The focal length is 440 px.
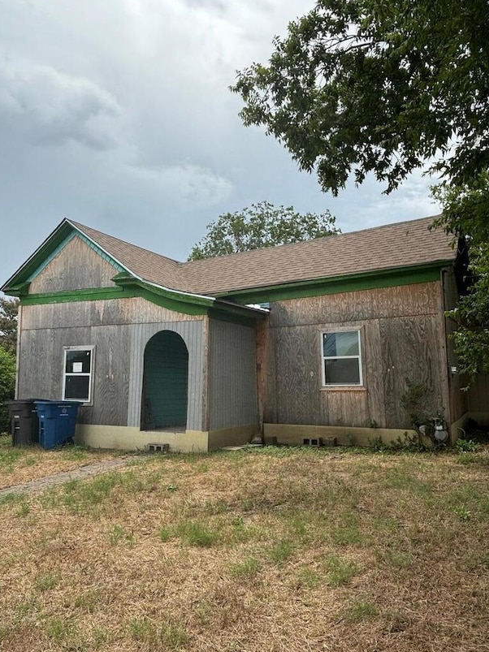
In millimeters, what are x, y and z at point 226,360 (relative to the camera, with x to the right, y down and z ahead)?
(-418, 781, 9935)

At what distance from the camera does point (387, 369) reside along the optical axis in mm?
9572

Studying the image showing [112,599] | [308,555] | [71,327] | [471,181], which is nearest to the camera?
[112,599]

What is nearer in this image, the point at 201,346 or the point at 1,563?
the point at 1,563

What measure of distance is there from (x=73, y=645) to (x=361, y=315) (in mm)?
8554

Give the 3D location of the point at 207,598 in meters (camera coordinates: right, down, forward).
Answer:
(-0.27, 2.00, 3.17)

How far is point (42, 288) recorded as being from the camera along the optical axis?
40.1ft

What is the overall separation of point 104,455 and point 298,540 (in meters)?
6.28

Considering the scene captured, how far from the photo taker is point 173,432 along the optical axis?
9.69 metres

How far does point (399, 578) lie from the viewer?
3350mm

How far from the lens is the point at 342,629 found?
2.75 meters

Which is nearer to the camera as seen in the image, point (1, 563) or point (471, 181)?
point (1, 563)

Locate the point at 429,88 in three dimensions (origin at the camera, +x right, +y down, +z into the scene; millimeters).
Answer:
(1936, -2493, 4600)

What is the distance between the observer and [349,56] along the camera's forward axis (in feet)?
18.2

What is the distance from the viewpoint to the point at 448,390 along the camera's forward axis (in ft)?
29.4

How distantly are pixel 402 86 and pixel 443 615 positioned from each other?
5.38 m

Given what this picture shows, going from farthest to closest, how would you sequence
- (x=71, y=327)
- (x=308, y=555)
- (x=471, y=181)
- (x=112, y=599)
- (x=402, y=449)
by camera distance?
(x=71, y=327)
(x=402, y=449)
(x=471, y=181)
(x=308, y=555)
(x=112, y=599)

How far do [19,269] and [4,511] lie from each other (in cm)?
841

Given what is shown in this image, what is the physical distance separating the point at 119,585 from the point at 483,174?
557 cm

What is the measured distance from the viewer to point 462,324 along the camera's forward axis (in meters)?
11.8

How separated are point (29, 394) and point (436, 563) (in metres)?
11.0

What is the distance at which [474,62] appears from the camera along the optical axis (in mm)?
3664

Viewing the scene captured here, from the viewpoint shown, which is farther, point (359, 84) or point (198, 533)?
point (359, 84)
